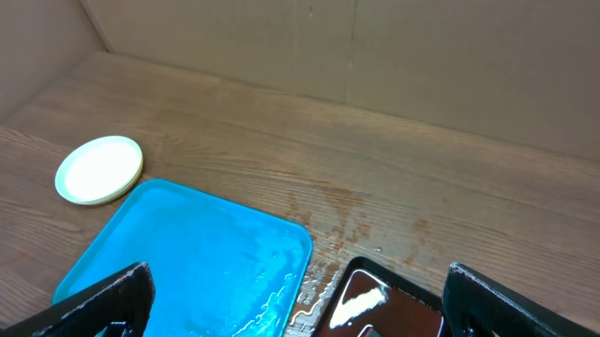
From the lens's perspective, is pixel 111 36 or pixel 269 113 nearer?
pixel 269 113

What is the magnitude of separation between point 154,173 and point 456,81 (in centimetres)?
71.6

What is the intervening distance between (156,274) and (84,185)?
291 mm

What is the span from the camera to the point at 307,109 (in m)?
0.821

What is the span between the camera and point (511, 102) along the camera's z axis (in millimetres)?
652

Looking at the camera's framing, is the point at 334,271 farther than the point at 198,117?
No

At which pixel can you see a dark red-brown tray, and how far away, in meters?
(394,300), 0.520 meters

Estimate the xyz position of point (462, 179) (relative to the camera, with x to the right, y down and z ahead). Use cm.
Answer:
(36.4, 2.7, 66.7)

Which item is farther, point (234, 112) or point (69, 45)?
point (69, 45)

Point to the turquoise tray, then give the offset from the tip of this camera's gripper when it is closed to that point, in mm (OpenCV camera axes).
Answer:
(169,244), offset (-253, 119, 505)

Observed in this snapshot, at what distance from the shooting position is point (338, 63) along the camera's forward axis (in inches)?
29.16

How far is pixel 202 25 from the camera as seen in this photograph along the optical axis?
31.93 inches

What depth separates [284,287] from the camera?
540mm

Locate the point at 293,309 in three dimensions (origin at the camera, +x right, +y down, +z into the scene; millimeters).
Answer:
(-6, 246, 523)

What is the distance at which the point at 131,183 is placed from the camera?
67.7cm

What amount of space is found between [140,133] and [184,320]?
0.497 m

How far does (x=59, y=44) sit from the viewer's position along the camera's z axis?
0.940 metres

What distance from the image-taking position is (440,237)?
59.0 centimetres

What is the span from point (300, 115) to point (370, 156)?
0.219 m
